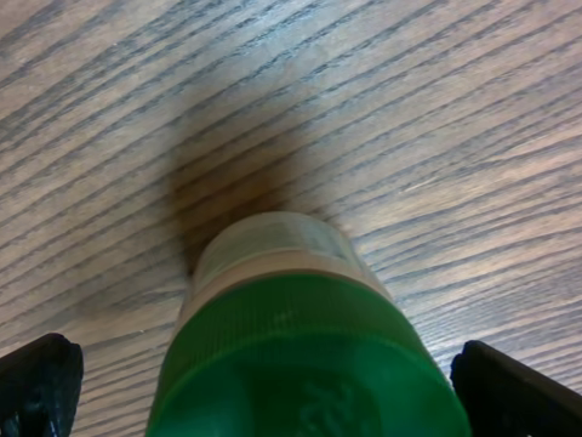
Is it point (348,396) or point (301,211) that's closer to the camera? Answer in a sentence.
From the camera's viewpoint, the closer of point (348,396) and point (301,211) is point (348,396).
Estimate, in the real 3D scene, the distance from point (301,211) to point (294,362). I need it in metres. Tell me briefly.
The distance from point (301,211) to point (294,362) is 0.086 meters.
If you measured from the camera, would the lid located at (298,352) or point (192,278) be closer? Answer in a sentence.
In the depth comparison of the lid located at (298,352) and point (192,278), the closer one is the lid located at (298,352).
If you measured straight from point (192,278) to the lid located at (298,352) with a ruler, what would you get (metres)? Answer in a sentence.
The Euclidean distance from point (192,278) to the lid located at (298,352) measures 0.080 meters.
